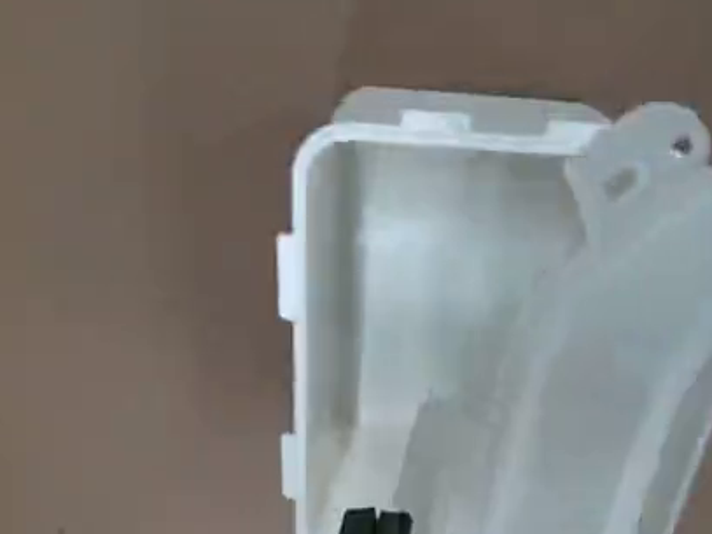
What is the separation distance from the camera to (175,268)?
38.2cm

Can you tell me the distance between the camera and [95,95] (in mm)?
344

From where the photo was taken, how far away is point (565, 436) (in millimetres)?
204

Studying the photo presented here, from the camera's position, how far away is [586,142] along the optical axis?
229mm

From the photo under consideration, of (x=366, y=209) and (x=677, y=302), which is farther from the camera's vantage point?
(x=366, y=209)

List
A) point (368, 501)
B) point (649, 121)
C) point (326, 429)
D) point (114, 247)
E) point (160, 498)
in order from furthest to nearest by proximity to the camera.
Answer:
point (160, 498) > point (114, 247) > point (368, 501) > point (326, 429) > point (649, 121)

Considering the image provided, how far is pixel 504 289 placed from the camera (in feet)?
1.198

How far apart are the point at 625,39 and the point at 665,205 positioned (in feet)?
0.497

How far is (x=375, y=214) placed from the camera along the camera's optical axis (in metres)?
0.352

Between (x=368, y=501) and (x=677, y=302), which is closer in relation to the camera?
(x=677, y=302)

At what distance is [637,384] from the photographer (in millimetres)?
199

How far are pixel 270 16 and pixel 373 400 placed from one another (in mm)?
213

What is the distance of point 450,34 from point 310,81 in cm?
7.0

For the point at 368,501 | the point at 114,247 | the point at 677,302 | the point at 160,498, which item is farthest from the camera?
the point at 160,498

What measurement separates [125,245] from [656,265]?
281mm

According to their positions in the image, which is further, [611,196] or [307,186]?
[307,186]

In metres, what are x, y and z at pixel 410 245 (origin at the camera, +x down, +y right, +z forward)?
(-0.011, 0.029, 0.359)

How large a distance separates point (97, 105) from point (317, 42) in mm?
113

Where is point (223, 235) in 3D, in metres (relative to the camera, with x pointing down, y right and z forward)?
(-0.016, -0.070, 0.372)

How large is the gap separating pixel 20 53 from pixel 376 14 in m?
0.169

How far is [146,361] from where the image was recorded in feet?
1.344

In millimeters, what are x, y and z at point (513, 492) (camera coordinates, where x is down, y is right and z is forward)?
(73, 51, 212)

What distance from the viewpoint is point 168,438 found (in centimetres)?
43.4
